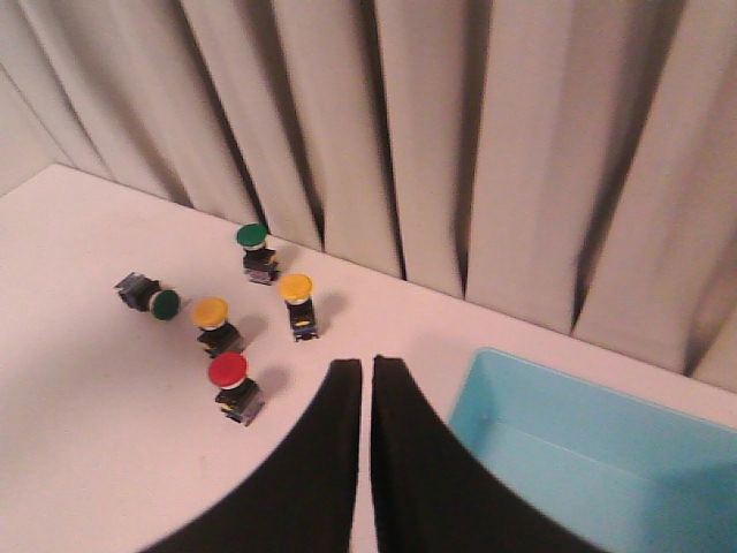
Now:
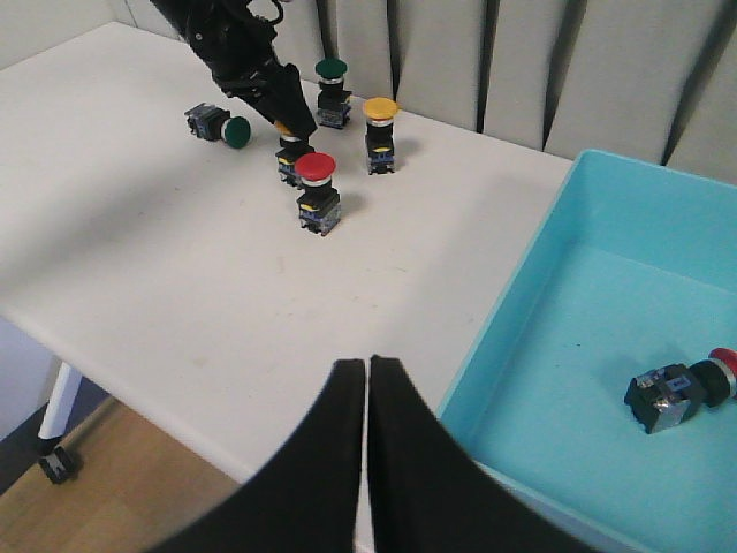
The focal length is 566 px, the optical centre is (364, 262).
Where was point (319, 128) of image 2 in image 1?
[248, 285]
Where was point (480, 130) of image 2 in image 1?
[405, 277]
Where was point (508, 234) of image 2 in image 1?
hidden
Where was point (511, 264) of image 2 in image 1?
hidden
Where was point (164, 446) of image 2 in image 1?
out of view
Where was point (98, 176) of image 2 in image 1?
[29, 365]
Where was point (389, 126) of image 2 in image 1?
[307, 301]
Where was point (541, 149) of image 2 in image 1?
[462, 298]
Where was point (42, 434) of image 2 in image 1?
out of view
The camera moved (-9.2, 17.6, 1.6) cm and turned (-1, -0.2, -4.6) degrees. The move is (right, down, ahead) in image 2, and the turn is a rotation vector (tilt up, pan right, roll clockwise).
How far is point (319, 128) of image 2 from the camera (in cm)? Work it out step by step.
In image 1: (248, 285)
Lens distortion: small
With the camera's turn undone = (248, 285) rotated by (1, 0.2, 4.6) degrees = (249, 266)
Shift in y = 266 − 128 = 138 px
Pixels from centre = 266 − 262 = 4 px
Depth = (focal length × move down − pixels from centre × move ahead) ÷ shift = (566 × 17.6 − 4 × 1.6) ÷ 138 = (9961.6 − 6.4) ÷ 138 = 9955.2 ÷ 138 = 72.1 cm
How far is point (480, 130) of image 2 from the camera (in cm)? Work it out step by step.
In image 1: (405, 277)
Lens distortion: small
With the camera's turn undone = (405, 277) rotated by (1, 0.2, 4.6) degrees = (406, 270)
Shift in y = 270 − 130 = 140 px
Pixels from centre = 270 − 262 = 8 px
Depth = (focal length × move down − pixels from centre × move ahead) ÷ shift = (566 × 17.6 − 8 × 1.6) ÷ 140 = (9961.6 − 12.8) ÷ 140 = 9948.8 ÷ 140 = 71.1 cm
